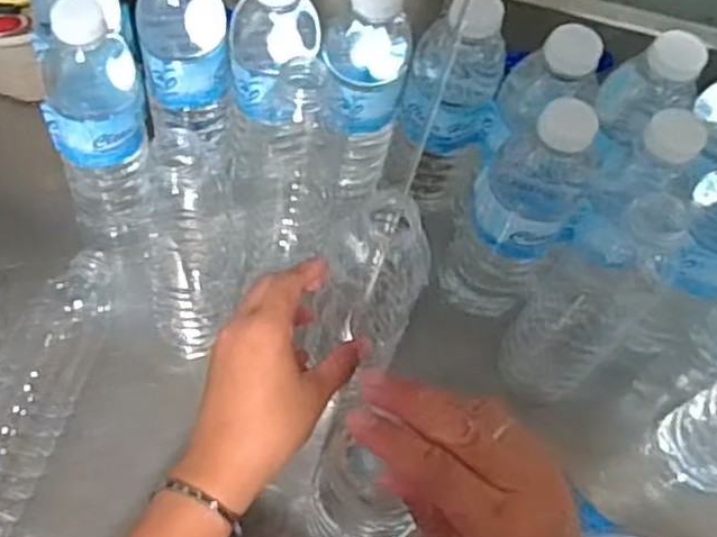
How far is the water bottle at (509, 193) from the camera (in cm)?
53.0
